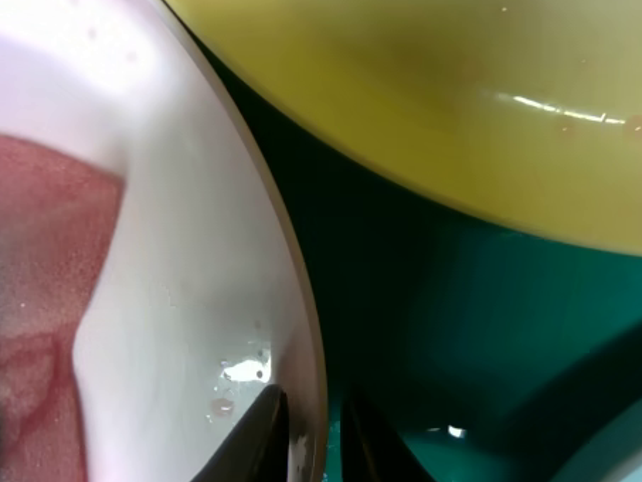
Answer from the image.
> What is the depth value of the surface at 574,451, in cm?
Approximately 9.9 cm.
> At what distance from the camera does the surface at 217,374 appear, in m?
Roughly 0.106 m from the viewpoint.
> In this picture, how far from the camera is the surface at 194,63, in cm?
About 8.4 cm from the camera.
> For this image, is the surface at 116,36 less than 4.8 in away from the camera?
Yep
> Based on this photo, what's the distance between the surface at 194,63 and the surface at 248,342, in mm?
About 58 mm apart.
